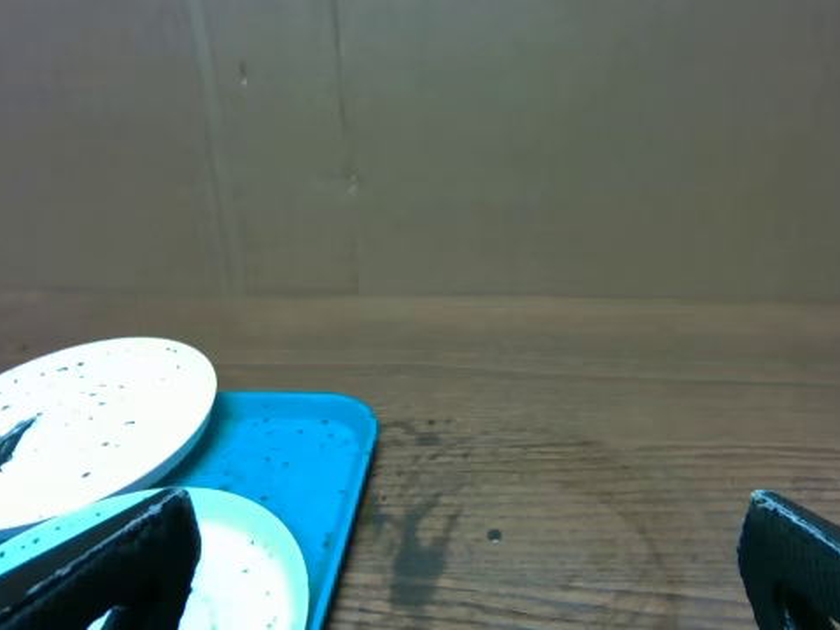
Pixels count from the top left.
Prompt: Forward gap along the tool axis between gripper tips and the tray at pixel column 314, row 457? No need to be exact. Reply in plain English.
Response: The remaining forward travel before the fingers are even with the tray at pixel column 314, row 457 is 24 cm.

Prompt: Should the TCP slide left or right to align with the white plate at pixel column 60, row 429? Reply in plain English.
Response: With the gripper as reference, the white plate at pixel column 60, row 429 sits to the left.

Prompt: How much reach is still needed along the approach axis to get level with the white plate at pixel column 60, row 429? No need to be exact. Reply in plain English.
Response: Looking down the gripper's axis, the fingertips are behind the white plate at pixel column 60, row 429 by 25 cm.

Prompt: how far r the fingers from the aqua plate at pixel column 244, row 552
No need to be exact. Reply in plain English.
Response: The gap from the gripper tips to the aqua plate at pixel column 244, row 552 is around 26 cm.

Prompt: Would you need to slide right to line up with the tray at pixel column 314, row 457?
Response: No

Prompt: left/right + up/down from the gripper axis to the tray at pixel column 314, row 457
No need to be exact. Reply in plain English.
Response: The sideways and vertical offset from the gripper's axis to the tray at pixel column 314, row 457 is 10 cm left and 18 cm down.

